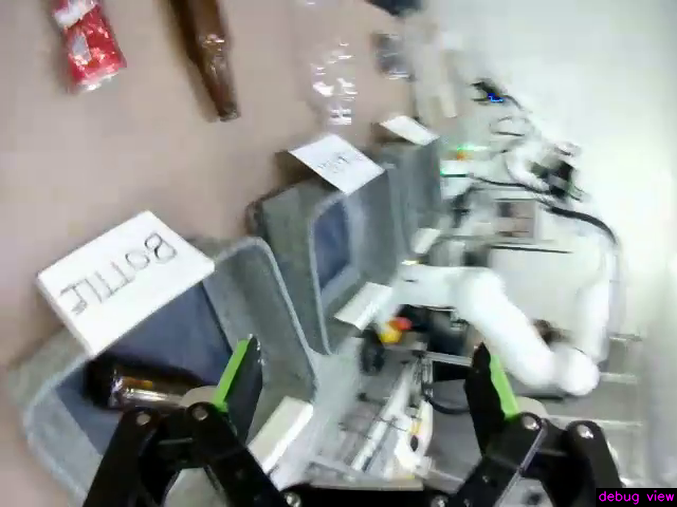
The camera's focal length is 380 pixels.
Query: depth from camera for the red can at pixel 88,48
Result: The camera sees the red can at pixel 88,48 at a depth of 23.2 cm.
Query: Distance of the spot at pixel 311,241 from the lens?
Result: The estimated depth of the spot at pixel 311,241 from the camera is 45.1 cm.
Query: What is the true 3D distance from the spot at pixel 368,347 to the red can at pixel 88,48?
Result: The segment joining the spot at pixel 368,347 and the red can at pixel 88,48 has a length of 108.0 cm.
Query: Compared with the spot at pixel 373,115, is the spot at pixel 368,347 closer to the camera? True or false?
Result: false
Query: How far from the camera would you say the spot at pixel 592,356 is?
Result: Along the camera's viewing axis, the spot at pixel 592,356 is 80.4 cm out.
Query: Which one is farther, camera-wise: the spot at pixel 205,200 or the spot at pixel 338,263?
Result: Given the spot at pixel 205,200 and the spot at pixel 338,263, the farther one from the lens is the spot at pixel 338,263.
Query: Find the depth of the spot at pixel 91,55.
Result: Measured from the camera, the spot at pixel 91,55 is 23.6 cm away.
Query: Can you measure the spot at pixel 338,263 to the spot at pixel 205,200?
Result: The distance separating the spot at pixel 338,263 and the spot at pixel 205,200 is roughly 32.8 cm.
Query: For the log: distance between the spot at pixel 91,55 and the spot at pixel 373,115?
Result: The straight-line distance between the spot at pixel 91,55 and the spot at pixel 373,115 is 65.9 cm.
